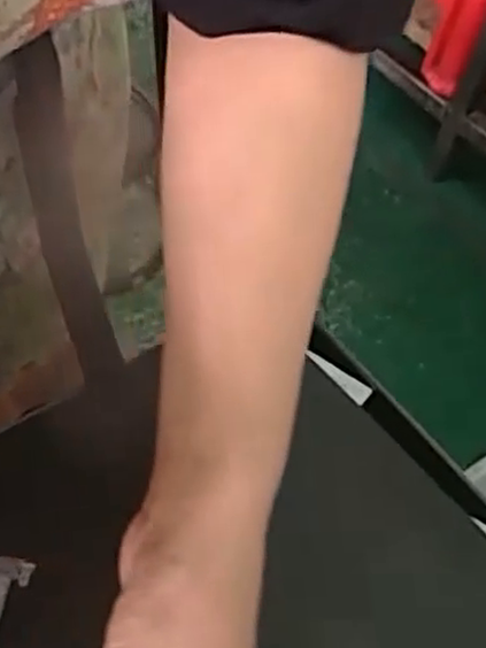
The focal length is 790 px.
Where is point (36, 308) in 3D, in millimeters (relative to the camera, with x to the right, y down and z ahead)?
(-148, -10, 560)

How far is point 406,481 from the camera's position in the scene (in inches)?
17.35

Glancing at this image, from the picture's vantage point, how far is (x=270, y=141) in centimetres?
31.3

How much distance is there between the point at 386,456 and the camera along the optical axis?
1.466ft

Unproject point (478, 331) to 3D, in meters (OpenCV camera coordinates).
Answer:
(0.397, 0.021, 1.422)

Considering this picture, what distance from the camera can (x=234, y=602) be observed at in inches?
10.63

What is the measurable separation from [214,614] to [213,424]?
0.066 meters

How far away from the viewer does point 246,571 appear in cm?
27.6

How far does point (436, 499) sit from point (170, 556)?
0.205 m

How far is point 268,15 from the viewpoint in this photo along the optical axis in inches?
12.23

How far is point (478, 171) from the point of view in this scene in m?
1.461

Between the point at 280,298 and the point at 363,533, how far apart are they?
223 mm

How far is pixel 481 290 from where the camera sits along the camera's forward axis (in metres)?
1.437

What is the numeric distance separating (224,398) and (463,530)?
0.198m

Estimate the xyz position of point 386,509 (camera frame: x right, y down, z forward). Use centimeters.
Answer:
(8.1, 10.8, 45.6)

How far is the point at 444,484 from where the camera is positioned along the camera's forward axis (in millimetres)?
421
